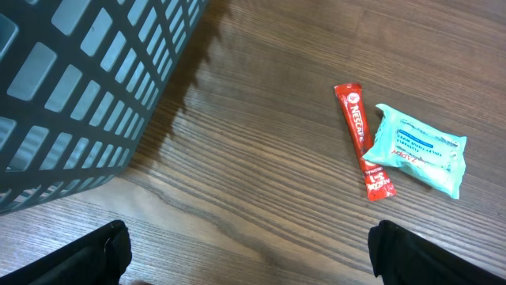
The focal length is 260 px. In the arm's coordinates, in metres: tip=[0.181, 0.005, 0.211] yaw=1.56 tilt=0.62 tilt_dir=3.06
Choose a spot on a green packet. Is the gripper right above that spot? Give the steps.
Green packet: pixel (413, 147)
Where the gripper would land: (243, 199)
Offset right in the picture: about 0.202 m
Offset up in the picture: about 0.062 m
Picture right, in the arm's axes = (cos(yaw), sin(yaw)) = (cos(1.56), sin(1.56)) = (0.011, 1.000)
Picture up, in the arm's axes = (-sin(yaw), cos(yaw)) = (-1.000, 0.011)
Move = offset right * picture right + offset up * picture up = 0.202 * (0.011, 1.000) + 0.062 * (-1.000, 0.011) = (-0.060, 0.203) m
Target = tip + move = (0.181, 0.005) + (-0.060, 0.203) = (0.121, 0.208) m
Length of the move = sqrt((-0.060)^2 + 0.203^2) = 0.212 m
Lined up (within 0.02 m)? 0.212 >= 0.02, so no
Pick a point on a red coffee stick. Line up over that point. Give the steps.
Red coffee stick: pixel (349, 91)
Where the gripper would land: (243, 199)
Offset right in the picture: about 0.136 m
Offset up in the picture: about 0.139 m
Picture right, in the arm's axes = (cos(yaw), sin(yaw)) = (cos(1.56), sin(1.56)) = (0.011, 1.000)
Picture up, in the arm's axes = (-sin(yaw), cos(yaw)) = (-1.000, 0.011)
Move = offset right * picture right + offset up * picture up = 0.136 * (0.011, 1.000) + 0.139 * (-1.000, 0.011) = (-0.138, 0.138) m
Target = tip + move = (0.181, 0.005) + (-0.138, 0.138) = (0.043, 0.143) m
Length of the move = sqrt((-0.138)^2 + 0.138^2) = 0.195 m
Lined up already (within 0.02 m)? 0.195 >= 0.02, so no
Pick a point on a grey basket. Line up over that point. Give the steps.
Grey basket: pixel (90, 51)
Where the gripper would land: (243, 199)
Offset right in the picture: about -0.094 m
Offset up in the picture: about 0.094 m
Picture right, in the arm's axes = (cos(yaw), sin(yaw)) = (cos(1.56), sin(1.56)) = (0.011, 1.000)
Picture up, in the arm's axes = (-sin(yaw), cos(yaw)) = (-1.000, 0.011)
Move = offset right * picture right + offset up * picture up = -0.094 * (0.011, 1.000) + 0.094 * (-1.000, 0.011) = (-0.095, -0.093) m
Target = tip + move = (0.181, 0.005) + (-0.095, -0.093) = (0.086, -0.088) m
Length of the move = sqrt((-0.095)^2 + (-0.093)^2) = 0.133 m
Lined up already (within 0.02 m)? 0.133 >= 0.02, so no
